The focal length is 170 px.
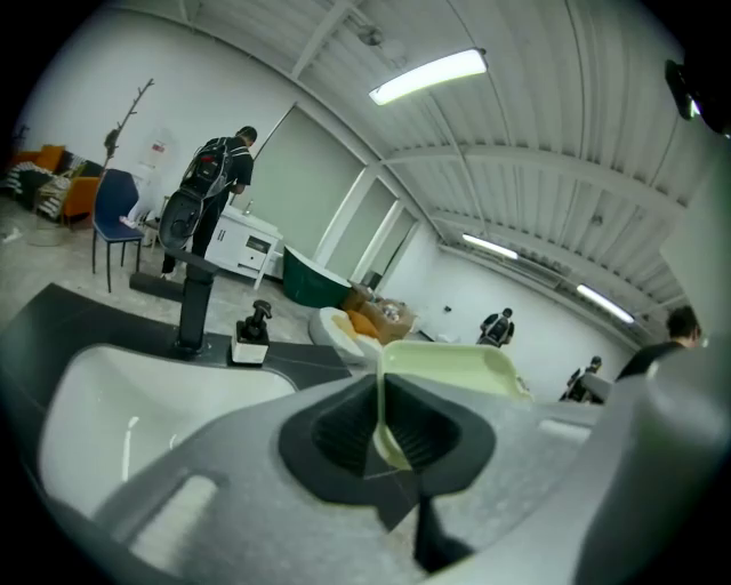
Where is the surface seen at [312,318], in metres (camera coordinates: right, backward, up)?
(-0.722, -1.981, -0.343)

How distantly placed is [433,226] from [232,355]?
15.493 feet

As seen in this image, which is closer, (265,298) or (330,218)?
(265,298)

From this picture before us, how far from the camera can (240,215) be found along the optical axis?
168.6 cm

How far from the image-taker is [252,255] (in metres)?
1.833

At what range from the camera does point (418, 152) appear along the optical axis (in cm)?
202.8

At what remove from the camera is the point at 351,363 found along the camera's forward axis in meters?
1.751

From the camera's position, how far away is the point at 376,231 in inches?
136.16

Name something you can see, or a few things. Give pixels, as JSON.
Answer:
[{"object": "basin", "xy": [126, 399]}, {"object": "faucet", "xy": [192, 299]}, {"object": "soap dish", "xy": [450, 369]}]

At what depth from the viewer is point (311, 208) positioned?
2.550 m

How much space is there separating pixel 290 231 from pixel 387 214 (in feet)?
6.428

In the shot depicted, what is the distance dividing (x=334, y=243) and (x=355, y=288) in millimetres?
871

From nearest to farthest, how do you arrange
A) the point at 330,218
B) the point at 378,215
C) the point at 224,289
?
1. the point at 224,289
2. the point at 330,218
3. the point at 378,215

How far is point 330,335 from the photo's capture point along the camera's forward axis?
1.689 meters

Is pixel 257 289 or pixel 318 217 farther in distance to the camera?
pixel 318 217

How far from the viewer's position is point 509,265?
10.527ft

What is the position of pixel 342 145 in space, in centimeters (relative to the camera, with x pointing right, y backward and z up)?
(-50.0, -230.1, 233.2)

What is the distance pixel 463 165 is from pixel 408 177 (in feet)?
4.599
